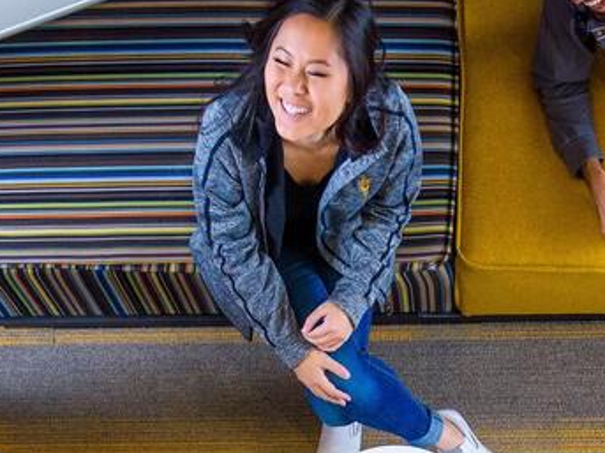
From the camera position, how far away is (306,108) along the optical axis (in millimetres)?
1697

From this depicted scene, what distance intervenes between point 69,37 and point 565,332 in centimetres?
135

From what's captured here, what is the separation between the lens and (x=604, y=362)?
2.50m

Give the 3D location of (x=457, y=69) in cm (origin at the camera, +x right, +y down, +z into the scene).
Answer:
(34, -34, 231)

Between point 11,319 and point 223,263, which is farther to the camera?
point 11,319

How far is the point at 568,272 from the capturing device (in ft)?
7.21

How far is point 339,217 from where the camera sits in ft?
6.65

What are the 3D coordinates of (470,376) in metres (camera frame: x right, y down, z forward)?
(0.40, 0.36, 2.52)

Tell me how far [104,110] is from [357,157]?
2.42 feet

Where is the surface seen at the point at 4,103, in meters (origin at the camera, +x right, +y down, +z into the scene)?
(-0.66, -0.27, 2.40)

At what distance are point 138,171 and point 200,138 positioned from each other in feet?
1.59

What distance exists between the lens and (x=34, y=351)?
8.75 feet

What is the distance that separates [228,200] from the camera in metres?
1.90

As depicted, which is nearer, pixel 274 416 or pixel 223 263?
pixel 223 263

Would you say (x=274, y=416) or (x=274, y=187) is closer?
(x=274, y=187)

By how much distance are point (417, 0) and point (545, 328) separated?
85cm

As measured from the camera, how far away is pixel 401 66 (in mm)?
2307

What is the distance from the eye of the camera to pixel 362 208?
2045 mm

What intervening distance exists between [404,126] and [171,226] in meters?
0.64

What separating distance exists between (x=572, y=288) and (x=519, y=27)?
0.59 m

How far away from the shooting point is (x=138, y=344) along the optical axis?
2642 millimetres
